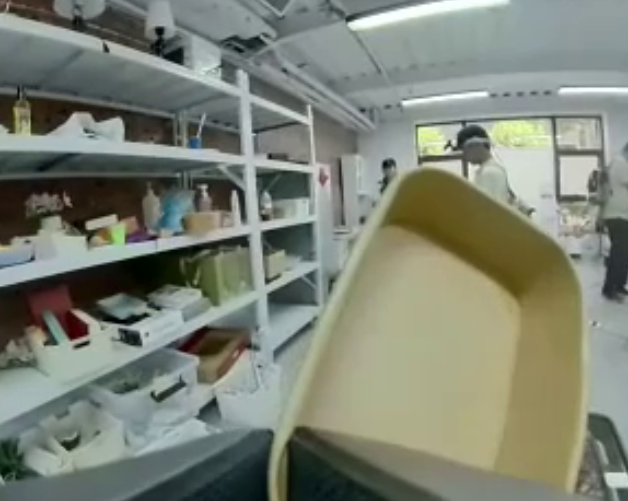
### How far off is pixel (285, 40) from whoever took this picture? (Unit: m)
2.73 metres.

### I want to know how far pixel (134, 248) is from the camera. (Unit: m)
1.20 metres.

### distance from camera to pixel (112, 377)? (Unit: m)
1.39 metres.

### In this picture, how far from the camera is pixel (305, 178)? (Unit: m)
2.94 metres.

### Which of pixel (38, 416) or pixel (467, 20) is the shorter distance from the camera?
Pixel (38, 416).

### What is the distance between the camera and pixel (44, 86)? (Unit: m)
1.23 metres.

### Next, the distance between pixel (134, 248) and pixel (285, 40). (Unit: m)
2.50 metres.

